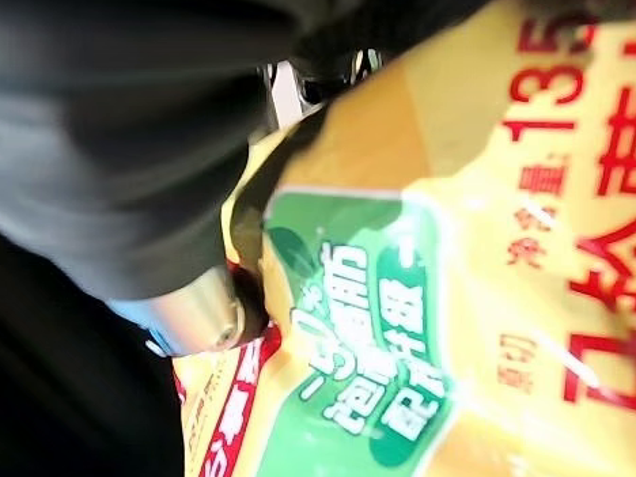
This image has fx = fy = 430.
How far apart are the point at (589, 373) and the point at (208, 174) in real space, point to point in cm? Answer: 6.5 centimetres
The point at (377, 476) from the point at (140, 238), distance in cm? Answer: 5.7 centimetres
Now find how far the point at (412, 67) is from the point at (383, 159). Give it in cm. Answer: 1.7 centimetres
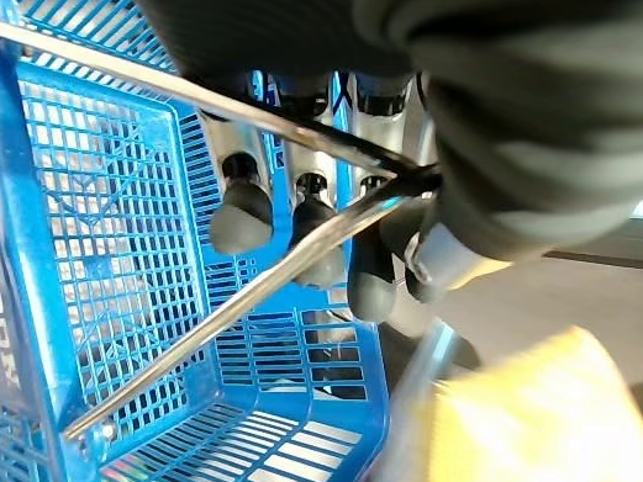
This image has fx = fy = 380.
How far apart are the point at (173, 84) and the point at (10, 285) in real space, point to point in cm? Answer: 11.1 centimetres
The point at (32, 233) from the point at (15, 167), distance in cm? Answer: 2.5 centimetres
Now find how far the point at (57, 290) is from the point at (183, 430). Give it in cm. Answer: 29.2 centimetres
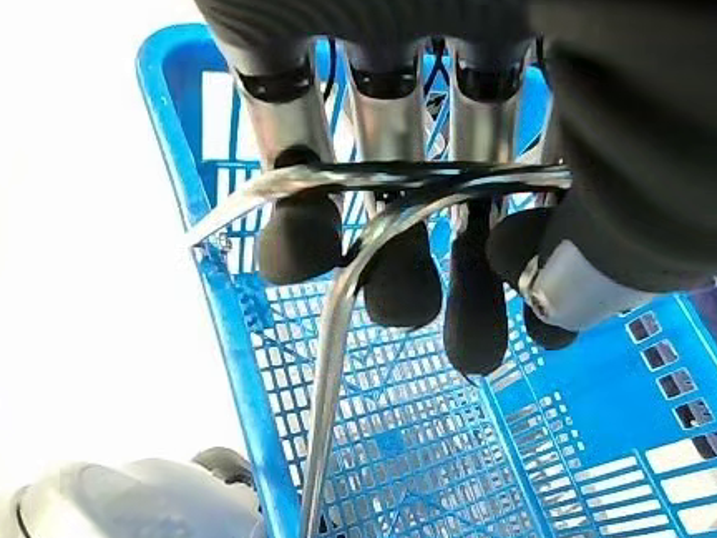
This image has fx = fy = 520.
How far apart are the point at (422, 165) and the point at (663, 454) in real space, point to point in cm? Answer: 34.4 centimetres
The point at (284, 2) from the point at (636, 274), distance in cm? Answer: 6.7 centimetres
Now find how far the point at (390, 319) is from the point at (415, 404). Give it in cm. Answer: 34.2 centimetres
